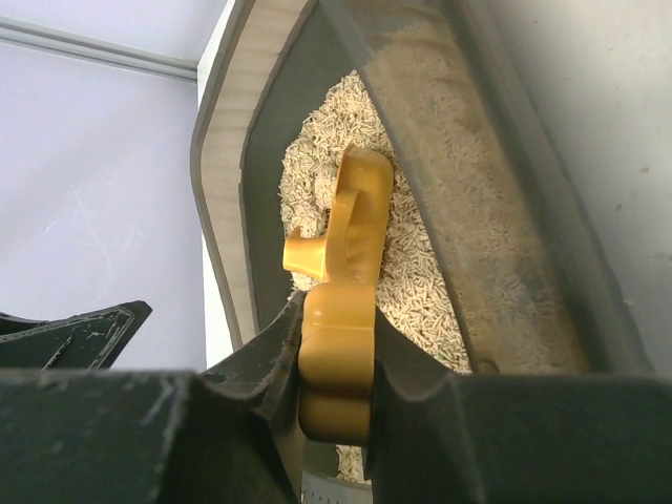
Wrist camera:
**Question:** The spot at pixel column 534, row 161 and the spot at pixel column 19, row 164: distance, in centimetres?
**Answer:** roughly 81.0 cm

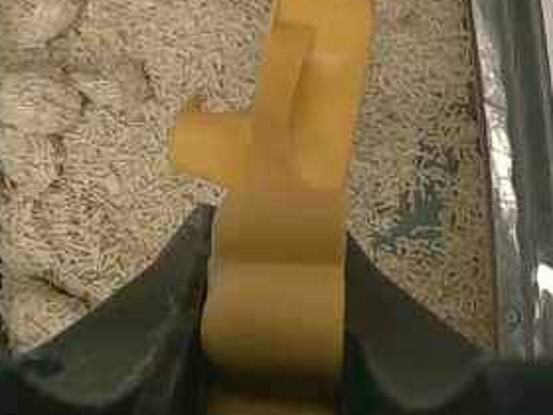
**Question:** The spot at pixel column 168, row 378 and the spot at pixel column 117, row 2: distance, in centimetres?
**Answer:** roughly 29.9 cm

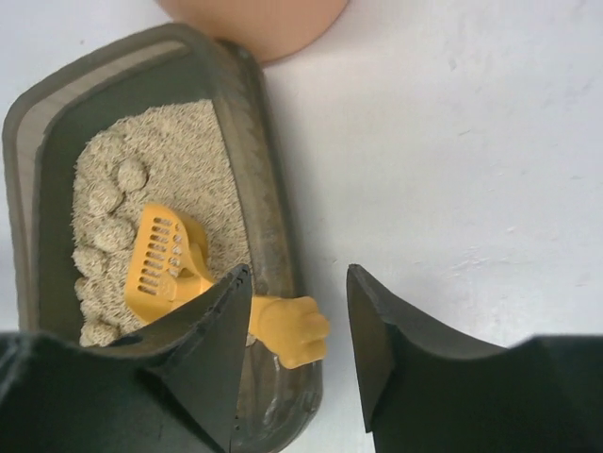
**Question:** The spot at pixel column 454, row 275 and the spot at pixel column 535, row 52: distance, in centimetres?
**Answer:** roughly 20.1 cm

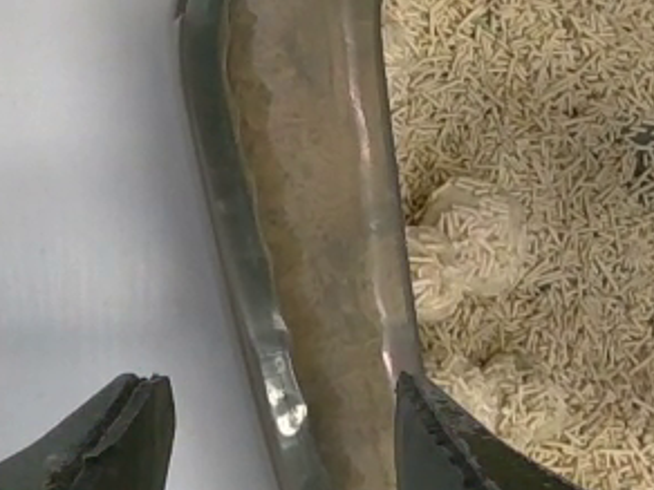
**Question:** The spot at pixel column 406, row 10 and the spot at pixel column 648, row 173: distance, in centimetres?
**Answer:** roughly 10.3 cm

